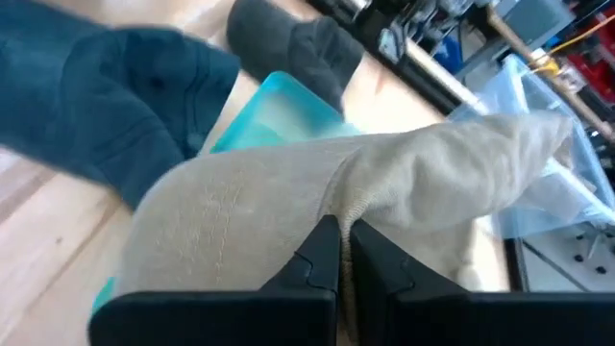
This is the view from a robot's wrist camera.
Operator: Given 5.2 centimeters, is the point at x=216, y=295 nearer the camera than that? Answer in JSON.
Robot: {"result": true}
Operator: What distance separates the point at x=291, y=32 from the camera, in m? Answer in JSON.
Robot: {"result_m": 0.388}
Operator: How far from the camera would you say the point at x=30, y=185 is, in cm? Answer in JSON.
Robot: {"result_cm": 21.0}
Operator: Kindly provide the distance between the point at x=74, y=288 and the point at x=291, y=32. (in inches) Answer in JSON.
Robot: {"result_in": 13.4}
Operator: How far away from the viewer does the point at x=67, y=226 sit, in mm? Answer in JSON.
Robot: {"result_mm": 211}
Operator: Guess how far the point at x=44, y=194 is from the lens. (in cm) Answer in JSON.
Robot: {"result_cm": 21.2}
